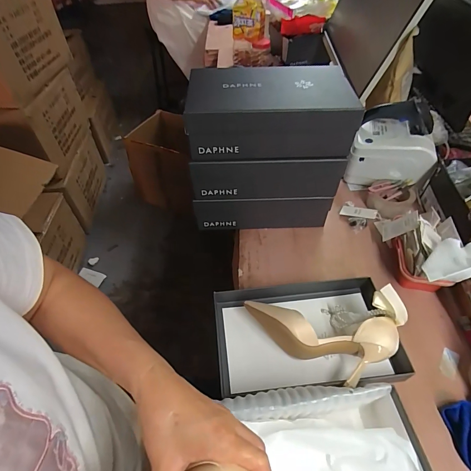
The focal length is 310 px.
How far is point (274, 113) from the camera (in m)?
0.536
